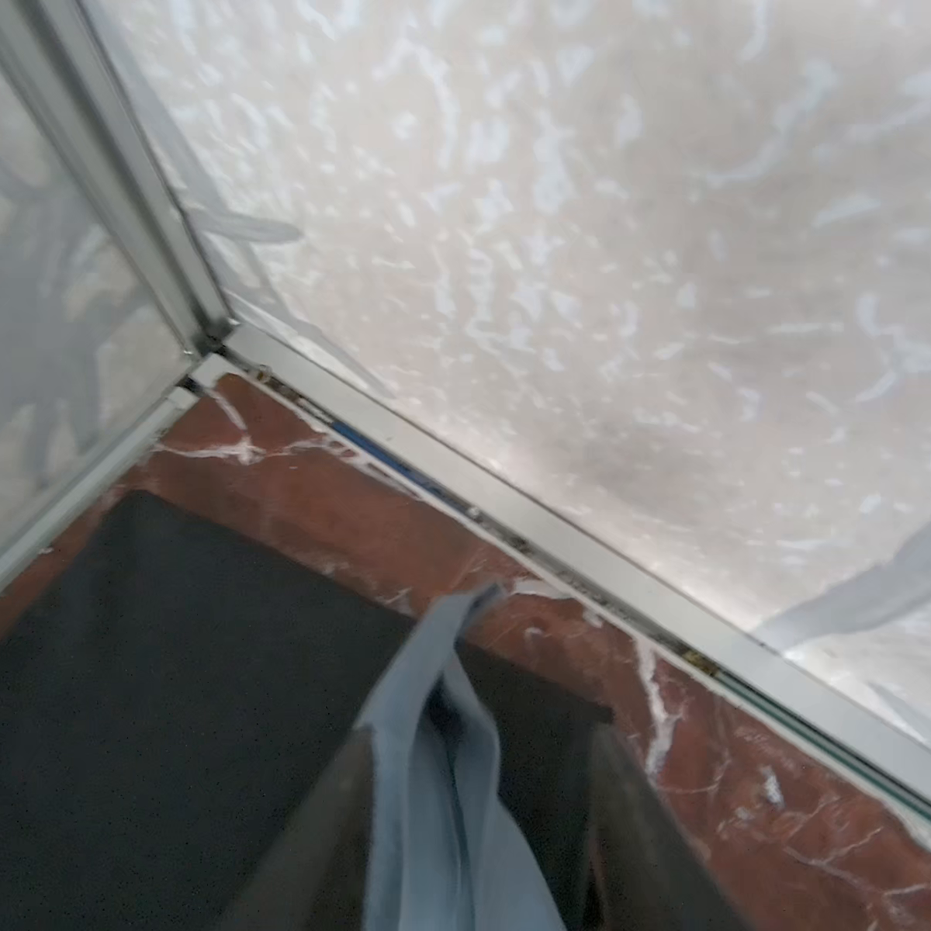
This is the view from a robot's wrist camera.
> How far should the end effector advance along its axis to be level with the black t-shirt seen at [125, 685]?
Looking down the gripper's axis, the fingertips are behind the black t-shirt seen at [125, 685] by 9.2 cm.
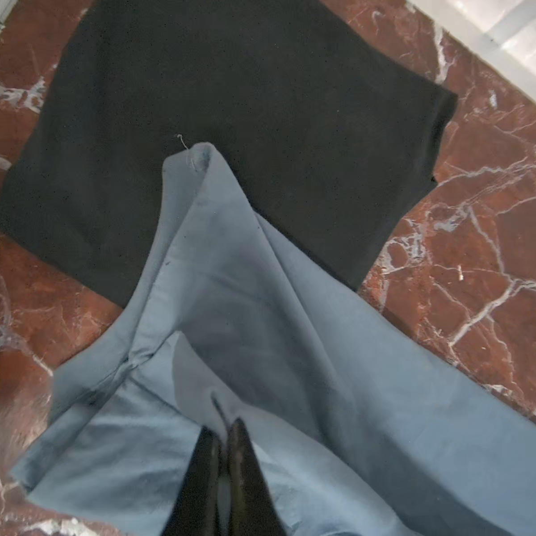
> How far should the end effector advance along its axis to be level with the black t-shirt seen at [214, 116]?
Looking down the gripper's axis, the fingertips are behind the black t-shirt seen at [214, 116] by 15.9 cm.
